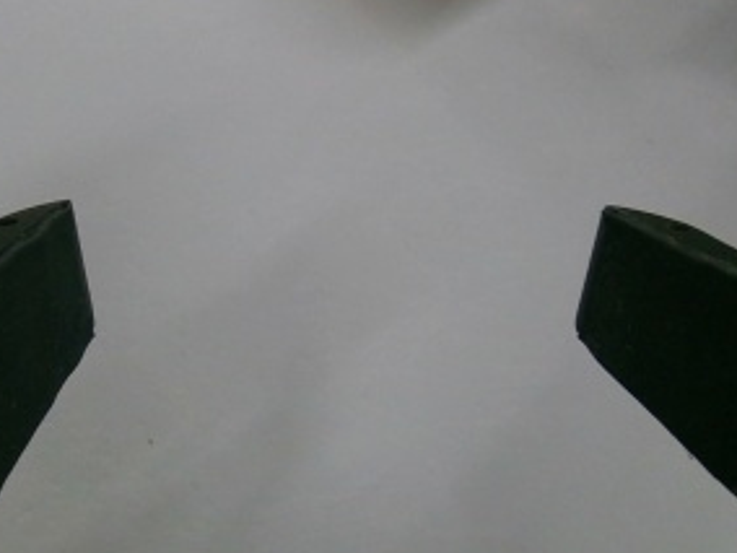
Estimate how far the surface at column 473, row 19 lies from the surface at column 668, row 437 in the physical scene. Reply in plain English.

21.1 cm

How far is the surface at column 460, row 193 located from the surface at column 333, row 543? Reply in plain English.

They're about 14.2 cm apart.

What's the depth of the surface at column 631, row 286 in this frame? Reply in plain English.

9.0 cm, roughly.

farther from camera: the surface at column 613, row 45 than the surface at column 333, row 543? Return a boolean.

true

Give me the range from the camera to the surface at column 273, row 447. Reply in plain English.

Looks like 16.6 cm.

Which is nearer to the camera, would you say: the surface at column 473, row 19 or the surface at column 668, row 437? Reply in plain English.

The surface at column 668, row 437 is closest.

